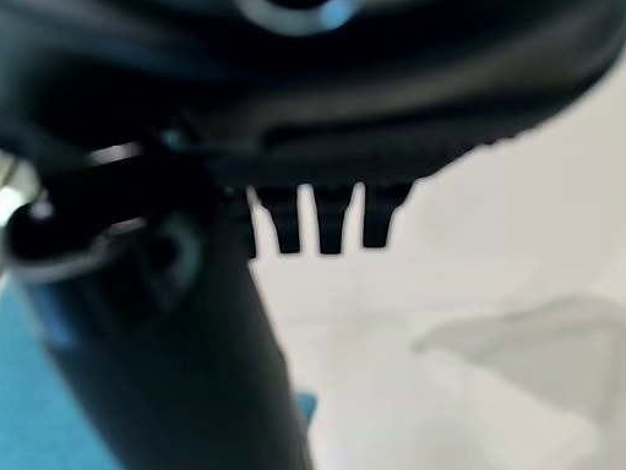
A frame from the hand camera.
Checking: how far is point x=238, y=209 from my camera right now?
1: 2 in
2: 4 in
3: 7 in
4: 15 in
2
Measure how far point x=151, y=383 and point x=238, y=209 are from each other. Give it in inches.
2 in.
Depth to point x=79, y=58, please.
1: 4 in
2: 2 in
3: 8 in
2
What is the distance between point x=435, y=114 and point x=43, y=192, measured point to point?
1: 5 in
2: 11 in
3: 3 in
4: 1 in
3
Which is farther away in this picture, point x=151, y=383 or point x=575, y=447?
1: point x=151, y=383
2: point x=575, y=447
2
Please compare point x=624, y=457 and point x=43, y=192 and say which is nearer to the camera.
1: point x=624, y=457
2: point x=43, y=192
2
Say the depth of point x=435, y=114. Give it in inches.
2 in.
